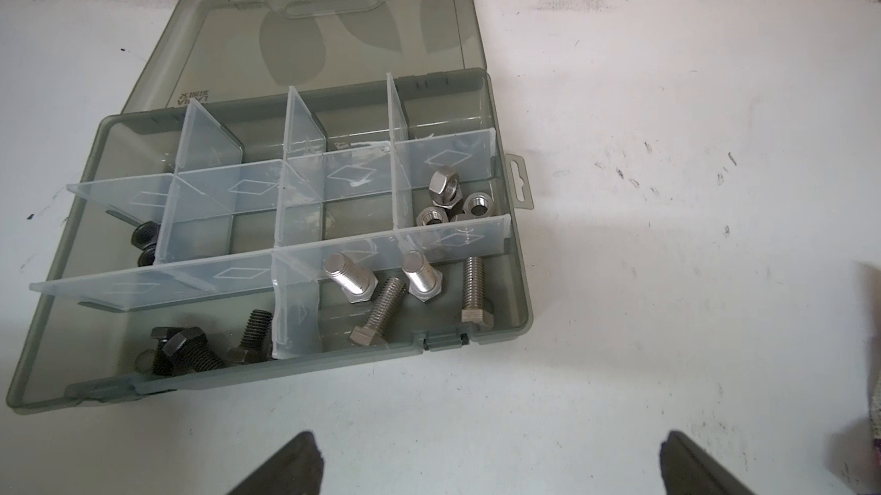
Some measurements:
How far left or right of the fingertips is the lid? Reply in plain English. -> Best guess: 19.2 cm to the left.
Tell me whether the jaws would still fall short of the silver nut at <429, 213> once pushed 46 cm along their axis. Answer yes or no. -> No.
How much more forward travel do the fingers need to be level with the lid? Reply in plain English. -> Roughly 36.9 cm ahead of the tips.
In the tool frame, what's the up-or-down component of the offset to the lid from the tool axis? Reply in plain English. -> 12.8 cm up relative to the gripper axis.
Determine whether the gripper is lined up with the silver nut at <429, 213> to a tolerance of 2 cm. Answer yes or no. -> No.
